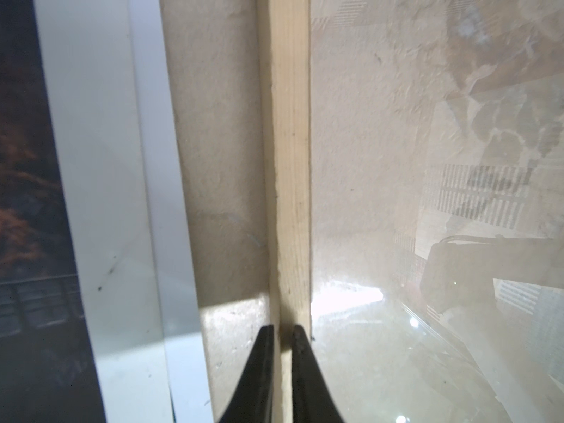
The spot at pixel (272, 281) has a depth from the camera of 11 centimeters.
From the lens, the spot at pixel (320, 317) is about 12 centimeters away.
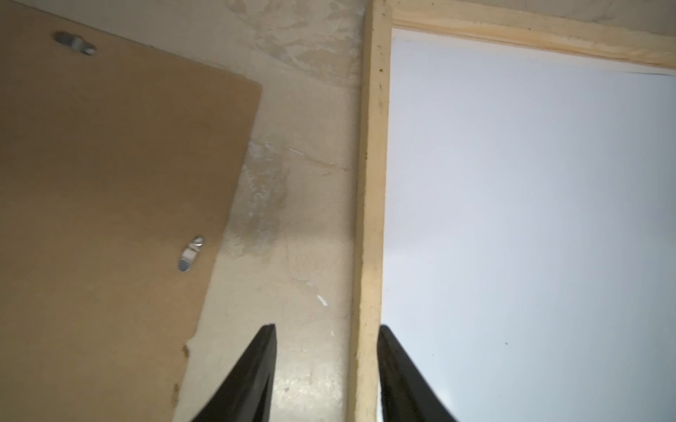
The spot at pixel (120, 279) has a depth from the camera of 15 centimeters.
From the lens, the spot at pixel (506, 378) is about 18 centimeters away.
